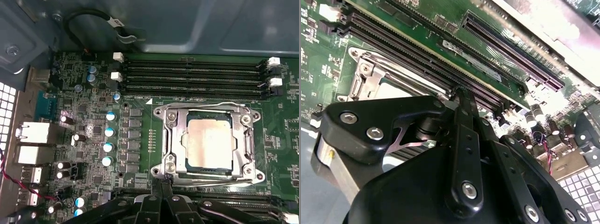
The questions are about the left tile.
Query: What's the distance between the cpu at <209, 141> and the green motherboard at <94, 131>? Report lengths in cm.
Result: 11.0 centimeters
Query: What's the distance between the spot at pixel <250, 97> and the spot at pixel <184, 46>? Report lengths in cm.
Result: 8.2 centimeters
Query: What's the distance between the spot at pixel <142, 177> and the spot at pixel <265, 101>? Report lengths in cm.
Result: 14.1 centimeters
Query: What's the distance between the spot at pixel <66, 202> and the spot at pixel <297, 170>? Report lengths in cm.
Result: 21.5 centimeters
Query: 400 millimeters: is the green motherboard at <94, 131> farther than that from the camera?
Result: no
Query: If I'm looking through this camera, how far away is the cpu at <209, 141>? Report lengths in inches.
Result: 6.6 inches
